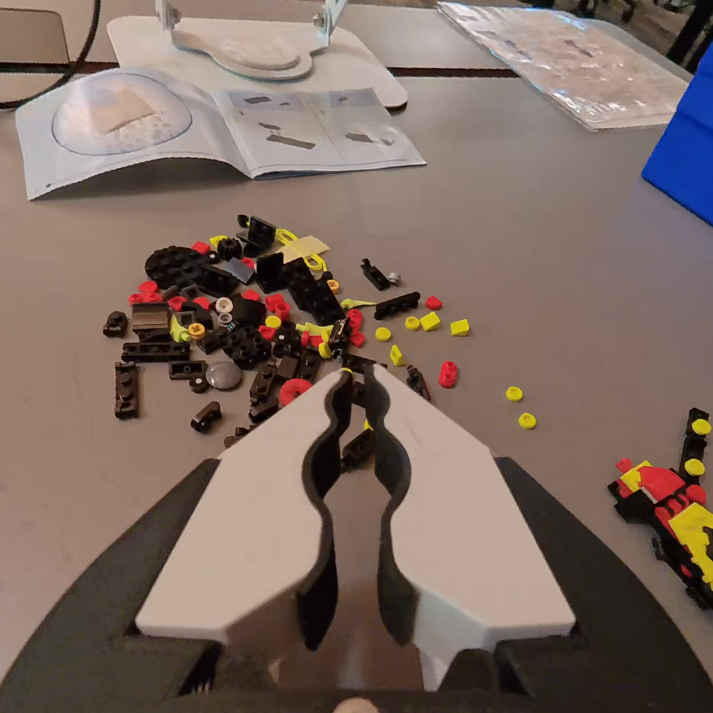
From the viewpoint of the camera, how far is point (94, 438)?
0.183 meters

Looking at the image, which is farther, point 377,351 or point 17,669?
point 377,351

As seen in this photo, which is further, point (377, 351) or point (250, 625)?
point (377, 351)

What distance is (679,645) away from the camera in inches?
2.22

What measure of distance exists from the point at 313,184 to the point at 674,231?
0.277 metres

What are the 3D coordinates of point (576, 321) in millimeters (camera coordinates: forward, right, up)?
(275, 133, 19)

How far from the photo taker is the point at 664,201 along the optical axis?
15.38 inches

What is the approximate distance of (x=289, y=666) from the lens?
0.138 meters

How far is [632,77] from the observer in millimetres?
568

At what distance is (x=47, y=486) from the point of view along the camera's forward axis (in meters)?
0.167

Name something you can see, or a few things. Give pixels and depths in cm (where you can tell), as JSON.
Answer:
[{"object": "open instruction booklet", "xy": [221, 131], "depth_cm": 33.4}, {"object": "clear plastic bag", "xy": [560, 55]}]

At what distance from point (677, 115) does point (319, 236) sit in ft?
0.991

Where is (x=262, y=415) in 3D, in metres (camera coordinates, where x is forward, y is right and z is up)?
(0.196, -0.041, -0.027)

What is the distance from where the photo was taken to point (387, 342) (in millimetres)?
242

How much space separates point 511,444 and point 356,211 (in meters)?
0.186

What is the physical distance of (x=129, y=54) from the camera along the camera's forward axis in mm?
398

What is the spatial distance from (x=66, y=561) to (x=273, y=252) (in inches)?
7.31
